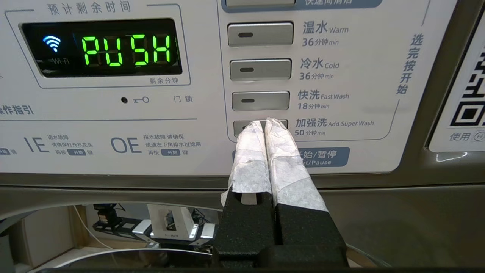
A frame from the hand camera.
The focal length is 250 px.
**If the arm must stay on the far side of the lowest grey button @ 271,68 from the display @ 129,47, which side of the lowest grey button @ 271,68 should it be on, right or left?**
Right

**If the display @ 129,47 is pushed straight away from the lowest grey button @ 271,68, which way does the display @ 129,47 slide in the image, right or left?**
Left

